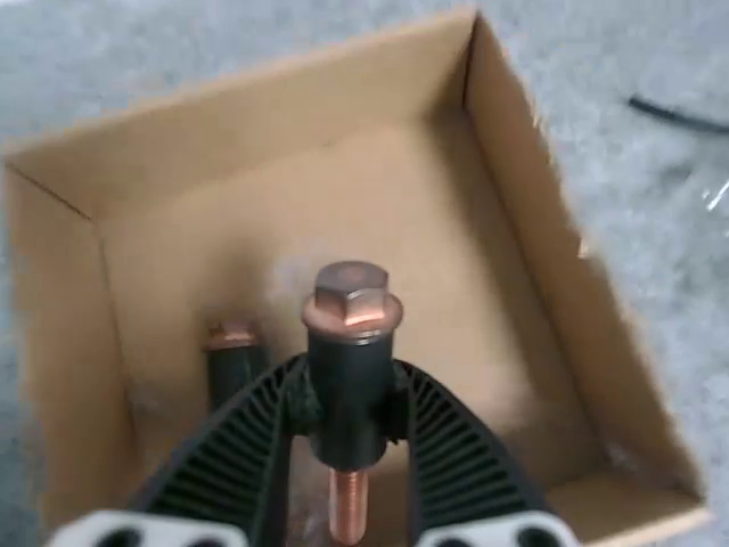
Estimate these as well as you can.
Input: i need the depth for the open cardboard box at (285, 125)
Tell me briefly.
Output: 18.6 cm.
Input: From the camera, how far is the point at (414, 131)? Tell me briefly.
Output: Looks like 20.9 cm.
Input: distance the open cardboard box at (285, 125) and the point at (158, 22)
Tell me briefly.
Output: Somewhere around 10.2 cm.
Input: Answer this for the image: the point at (459, 100) closer to the camera than the point at (582, 394)? Return a boolean.
Output: false
Input: Note to self: check how much farther the point at (158, 22) is from the camera than the point at (664, 279). Tell me briefly.
Output: About 5.0 cm.
Input: What's the distance to the point at (306, 372) from the camera position? Tell me briefly.
Output: Maybe 11.5 cm.
Input: Find the distance between the point at (664, 279) and the point at (414, 131). Tell me briefly.
Output: Close to 10.9 cm.
